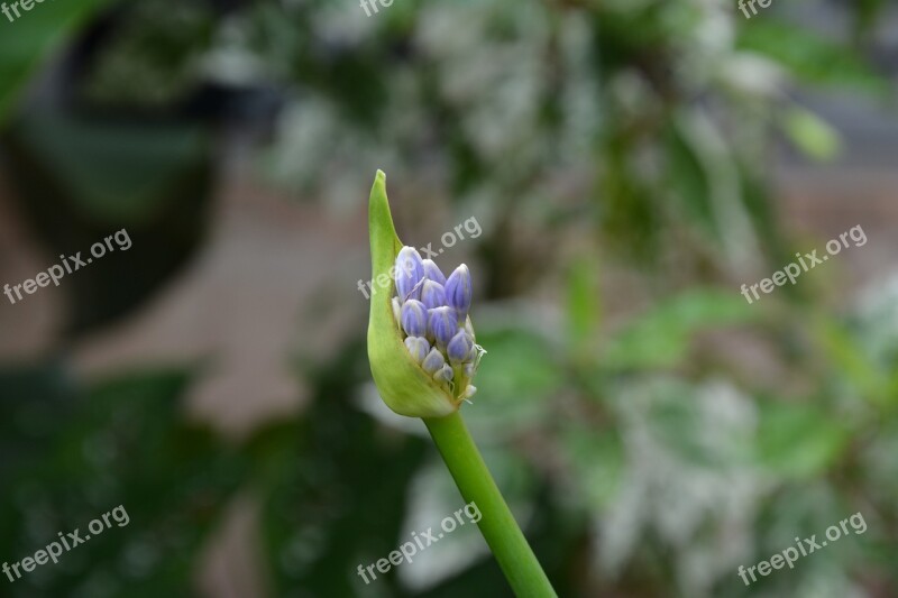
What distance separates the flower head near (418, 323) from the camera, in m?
0.401 meters

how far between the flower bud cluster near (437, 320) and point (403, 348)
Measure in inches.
0.5 inches

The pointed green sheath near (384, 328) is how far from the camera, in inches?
16.0 inches

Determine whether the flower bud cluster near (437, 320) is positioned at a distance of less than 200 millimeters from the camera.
No

